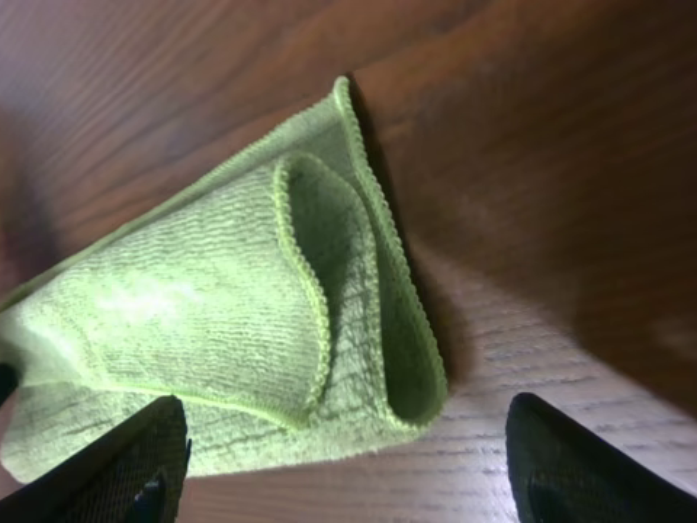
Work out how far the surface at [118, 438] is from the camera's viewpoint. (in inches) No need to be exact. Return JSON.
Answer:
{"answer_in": 3}
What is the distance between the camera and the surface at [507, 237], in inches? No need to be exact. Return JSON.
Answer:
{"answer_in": 5}
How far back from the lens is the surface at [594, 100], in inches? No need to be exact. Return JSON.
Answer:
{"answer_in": 4}
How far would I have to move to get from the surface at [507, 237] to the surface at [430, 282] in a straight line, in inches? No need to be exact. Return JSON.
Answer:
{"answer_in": 1}
